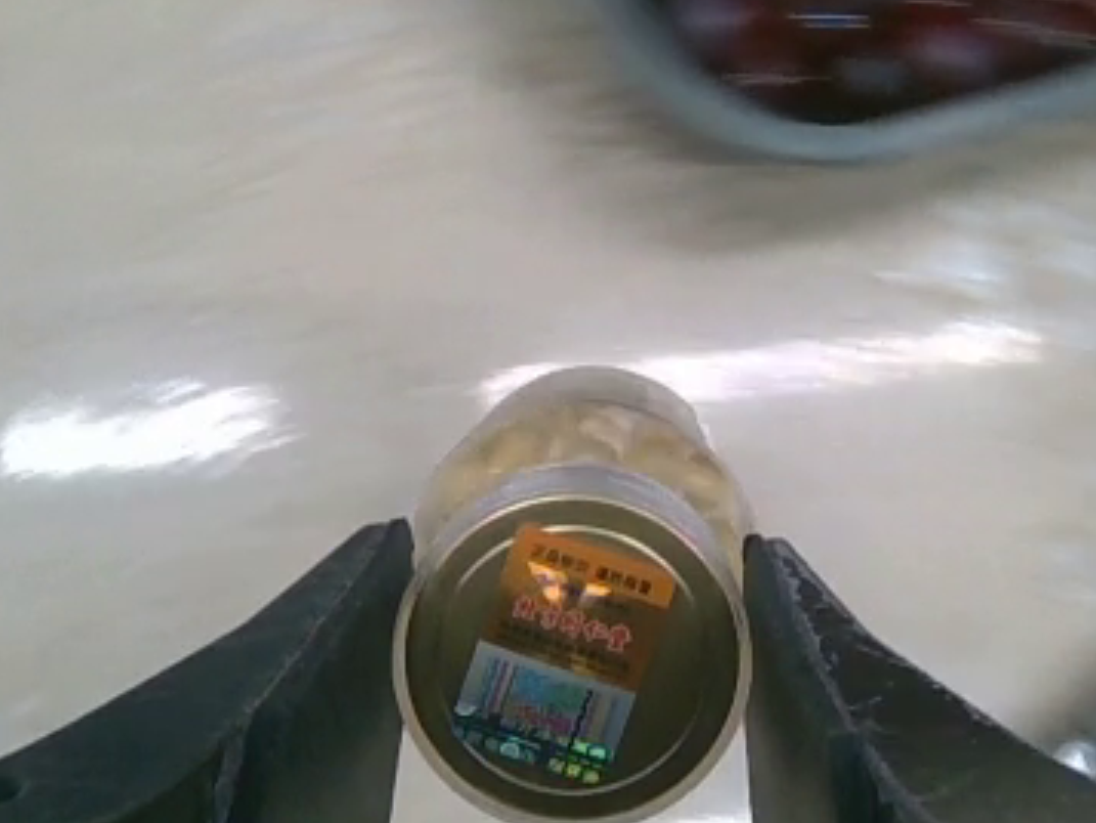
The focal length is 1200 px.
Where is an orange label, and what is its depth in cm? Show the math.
Location: (584, 603)
Opposite edges: (504, 578), (657, 632)
Size in the image = √((657 - 504)² + (632 - 578)²) = 162 px
True size ≈ 1.8 cm
Depth = focal length × true size / size in the image = 1200 × 1.8 / 162 = 13.3 cm
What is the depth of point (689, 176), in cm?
33.3
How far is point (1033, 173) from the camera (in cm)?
35.1
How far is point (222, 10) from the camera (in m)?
0.319
